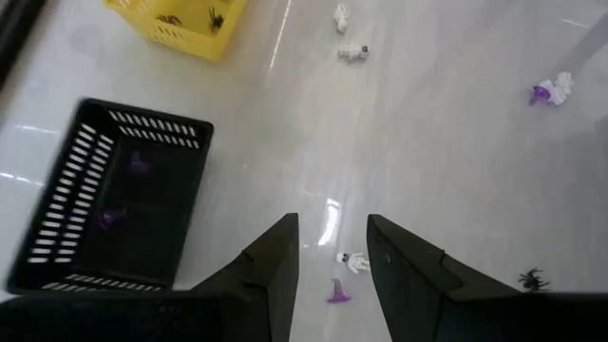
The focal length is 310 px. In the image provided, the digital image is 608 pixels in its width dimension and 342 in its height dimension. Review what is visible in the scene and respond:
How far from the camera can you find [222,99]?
32.7 centimetres

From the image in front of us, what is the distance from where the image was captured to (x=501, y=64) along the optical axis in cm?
38.9

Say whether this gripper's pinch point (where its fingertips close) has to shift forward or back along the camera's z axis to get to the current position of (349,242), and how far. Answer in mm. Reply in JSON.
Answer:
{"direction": "forward", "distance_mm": 198}

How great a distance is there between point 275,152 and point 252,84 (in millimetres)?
82

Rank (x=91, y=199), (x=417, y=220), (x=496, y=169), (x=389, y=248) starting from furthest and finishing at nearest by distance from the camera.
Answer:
(x=496, y=169) > (x=417, y=220) > (x=91, y=199) > (x=389, y=248)

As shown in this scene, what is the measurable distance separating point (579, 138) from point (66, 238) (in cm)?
56.3

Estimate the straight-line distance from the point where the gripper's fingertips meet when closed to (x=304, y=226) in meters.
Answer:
0.199

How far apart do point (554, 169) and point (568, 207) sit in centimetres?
4.6

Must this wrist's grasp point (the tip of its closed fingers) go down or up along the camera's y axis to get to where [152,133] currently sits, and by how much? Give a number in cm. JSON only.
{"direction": "up", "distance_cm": 5.7}

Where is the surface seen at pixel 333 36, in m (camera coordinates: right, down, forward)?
(0.032, -0.164, 0.365)

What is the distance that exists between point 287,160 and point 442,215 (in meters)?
0.175

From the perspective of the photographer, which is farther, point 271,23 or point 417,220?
point 271,23

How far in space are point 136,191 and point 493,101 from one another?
1.351 ft

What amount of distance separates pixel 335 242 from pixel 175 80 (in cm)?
23.8

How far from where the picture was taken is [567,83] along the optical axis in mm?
392

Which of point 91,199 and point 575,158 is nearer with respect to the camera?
point 91,199

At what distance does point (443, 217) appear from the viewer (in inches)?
12.92

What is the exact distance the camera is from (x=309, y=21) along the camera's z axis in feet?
1.198

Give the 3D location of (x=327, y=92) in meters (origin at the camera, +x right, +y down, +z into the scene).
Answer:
(0.023, -0.091, 0.345)

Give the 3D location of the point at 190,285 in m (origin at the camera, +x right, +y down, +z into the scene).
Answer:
(-0.106, 0.101, 0.279)

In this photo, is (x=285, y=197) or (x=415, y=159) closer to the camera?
(x=285, y=197)

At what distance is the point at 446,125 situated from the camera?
14.00 inches

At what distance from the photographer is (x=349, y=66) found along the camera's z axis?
0.358 meters

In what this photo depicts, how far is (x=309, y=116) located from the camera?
33.5cm

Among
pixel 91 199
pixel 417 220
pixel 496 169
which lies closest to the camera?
pixel 91 199

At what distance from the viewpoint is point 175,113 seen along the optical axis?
316 mm

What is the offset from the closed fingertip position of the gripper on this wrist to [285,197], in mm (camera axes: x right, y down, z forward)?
(-31, 4, 201)
